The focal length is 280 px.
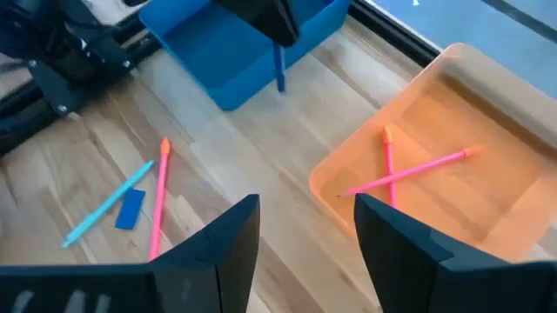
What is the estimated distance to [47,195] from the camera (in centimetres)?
37.4

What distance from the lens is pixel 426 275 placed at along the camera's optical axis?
62 millimetres

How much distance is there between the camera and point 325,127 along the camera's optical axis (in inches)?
14.97

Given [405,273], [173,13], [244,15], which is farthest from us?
[173,13]

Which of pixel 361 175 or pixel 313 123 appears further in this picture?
pixel 313 123

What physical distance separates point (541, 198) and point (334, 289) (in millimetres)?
263

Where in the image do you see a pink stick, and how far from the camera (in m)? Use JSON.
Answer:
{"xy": [160, 196], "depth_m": 0.357}

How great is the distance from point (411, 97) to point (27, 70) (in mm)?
588

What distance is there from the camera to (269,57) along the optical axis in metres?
0.360

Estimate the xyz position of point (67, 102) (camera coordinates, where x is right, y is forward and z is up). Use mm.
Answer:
(-307, 394, 78)

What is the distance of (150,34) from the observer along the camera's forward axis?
44.3 centimetres

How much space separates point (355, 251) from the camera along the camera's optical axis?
321 millimetres

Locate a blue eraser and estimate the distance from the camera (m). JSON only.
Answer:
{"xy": [130, 209], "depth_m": 0.355}

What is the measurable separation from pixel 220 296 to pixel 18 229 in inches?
17.71

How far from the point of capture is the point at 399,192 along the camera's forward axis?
0.341 metres

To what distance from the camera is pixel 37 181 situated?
1.253 feet

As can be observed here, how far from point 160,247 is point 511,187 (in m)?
0.426

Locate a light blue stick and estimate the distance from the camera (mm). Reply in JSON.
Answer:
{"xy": [110, 204], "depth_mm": 358}

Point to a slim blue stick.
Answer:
[278,70]

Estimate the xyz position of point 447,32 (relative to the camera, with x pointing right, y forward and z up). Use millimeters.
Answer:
(890, 1522, 680)

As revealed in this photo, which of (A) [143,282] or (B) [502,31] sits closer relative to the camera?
(A) [143,282]
